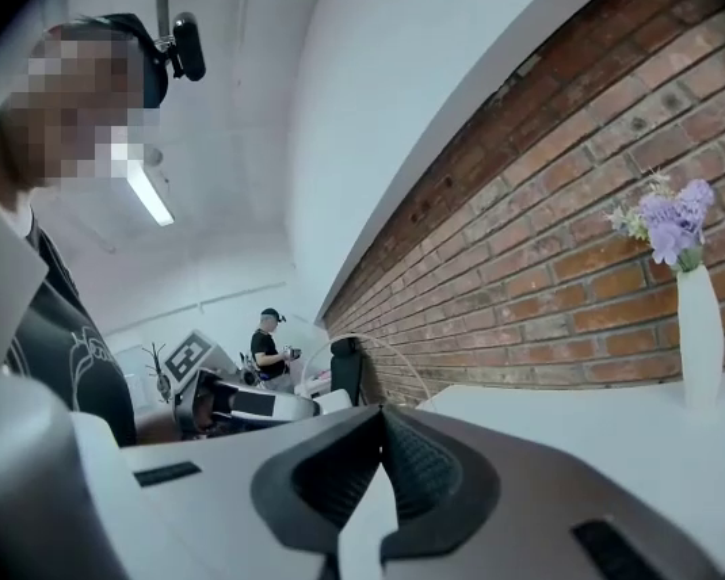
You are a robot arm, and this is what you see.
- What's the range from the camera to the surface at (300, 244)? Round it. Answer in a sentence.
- The surface at (300, 244) lies at roughly 2.21 metres from the camera.
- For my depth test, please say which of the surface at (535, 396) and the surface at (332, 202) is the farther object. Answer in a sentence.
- As for the surface at (535, 396) and the surface at (332, 202), the farther away is the surface at (332, 202).
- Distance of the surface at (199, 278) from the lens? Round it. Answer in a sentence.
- Measured from the camera, the surface at (199, 278) is 2.61 metres away.
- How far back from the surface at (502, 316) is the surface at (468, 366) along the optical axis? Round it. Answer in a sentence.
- Behind the surface at (502, 316), at a greater camera distance, sits the surface at (468, 366), by 0.14 metres.
